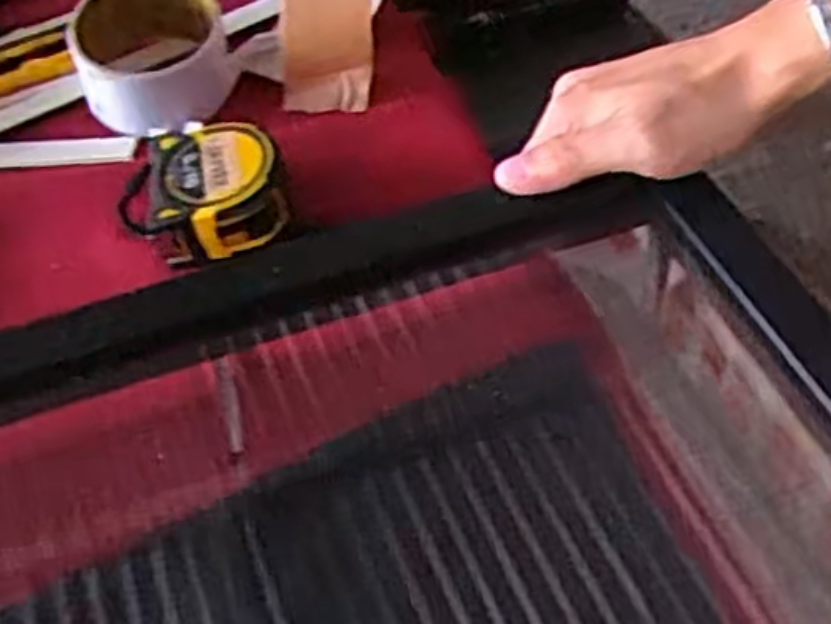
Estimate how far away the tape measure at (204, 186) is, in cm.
51.3
